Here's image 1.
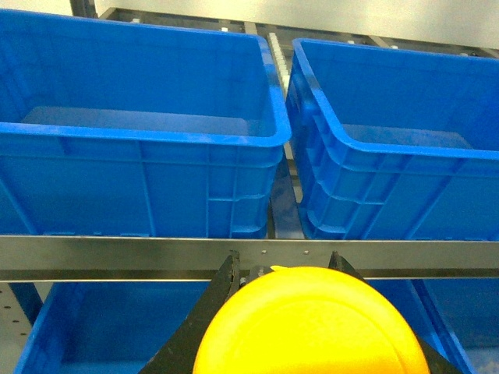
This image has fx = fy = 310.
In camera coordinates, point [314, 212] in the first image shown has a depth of 41 centimeters.
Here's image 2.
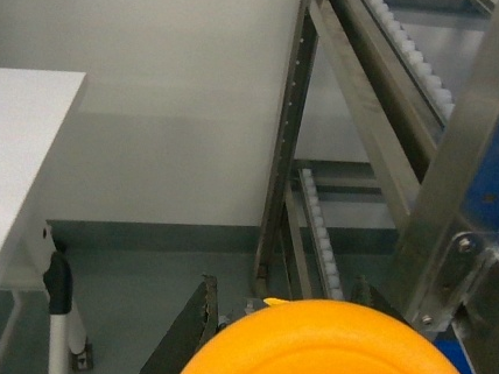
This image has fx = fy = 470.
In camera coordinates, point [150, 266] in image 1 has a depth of 39 centimeters.
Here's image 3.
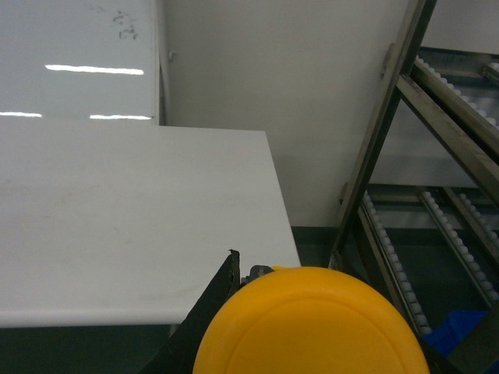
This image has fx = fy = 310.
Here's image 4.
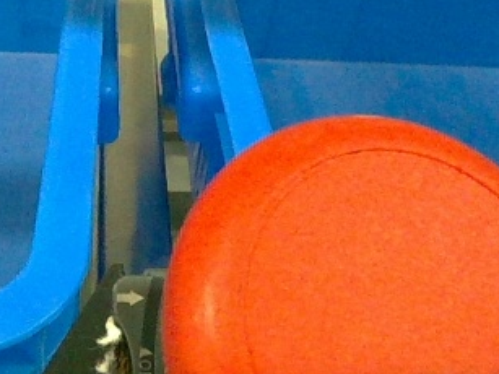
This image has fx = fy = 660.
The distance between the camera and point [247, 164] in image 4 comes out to 7 centimeters.
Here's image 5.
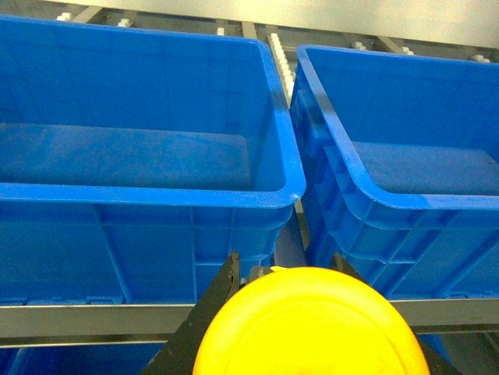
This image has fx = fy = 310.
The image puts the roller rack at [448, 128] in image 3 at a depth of 69 centimeters.
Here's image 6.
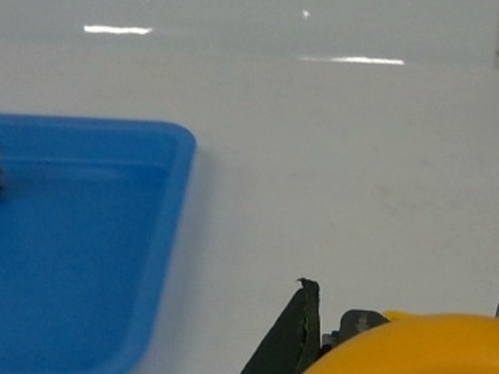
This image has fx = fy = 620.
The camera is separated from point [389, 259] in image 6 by 46 centimeters.
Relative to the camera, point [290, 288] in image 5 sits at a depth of 8 centimeters.
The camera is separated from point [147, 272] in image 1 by 40 centimeters.
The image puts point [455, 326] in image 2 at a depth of 46 centimeters.
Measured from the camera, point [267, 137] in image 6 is 58 centimeters away.
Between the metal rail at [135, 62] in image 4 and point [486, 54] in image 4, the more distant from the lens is point [486, 54] in image 4.
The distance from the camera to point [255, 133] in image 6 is 59 centimeters.
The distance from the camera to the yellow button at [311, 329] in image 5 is 7 centimeters.
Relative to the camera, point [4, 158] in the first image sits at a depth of 28 centimeters.
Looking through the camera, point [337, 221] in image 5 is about 29 centimeters away.
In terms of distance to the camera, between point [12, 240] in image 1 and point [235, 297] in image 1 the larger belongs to point [12, 240] in image 1.
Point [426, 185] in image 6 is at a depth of 53 centimeters.
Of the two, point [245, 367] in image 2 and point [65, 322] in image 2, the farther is point [65, 322] in image 2.
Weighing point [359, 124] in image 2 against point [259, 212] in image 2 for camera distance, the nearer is point [359, 124] in image 2.
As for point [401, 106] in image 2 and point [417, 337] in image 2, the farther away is point [401, 106] in image 2.
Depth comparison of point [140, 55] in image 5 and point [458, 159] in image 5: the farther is point [458, 159] in image 5.
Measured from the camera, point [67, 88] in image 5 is 46 centimeters away.
